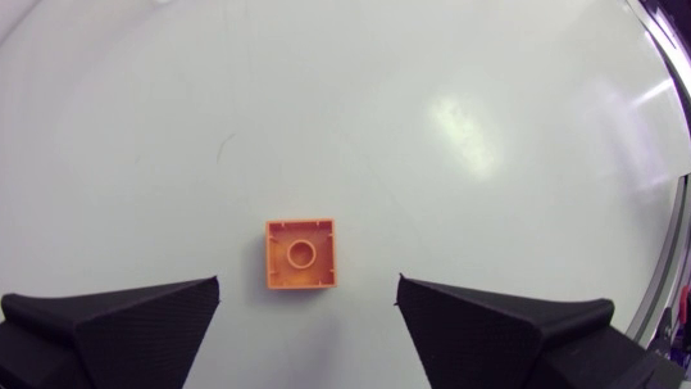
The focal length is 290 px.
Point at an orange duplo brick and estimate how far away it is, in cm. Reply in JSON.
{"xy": [299, 252], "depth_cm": 13.3}
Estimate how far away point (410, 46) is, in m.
0.172
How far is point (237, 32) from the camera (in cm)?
18.1
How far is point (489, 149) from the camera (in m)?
0.156
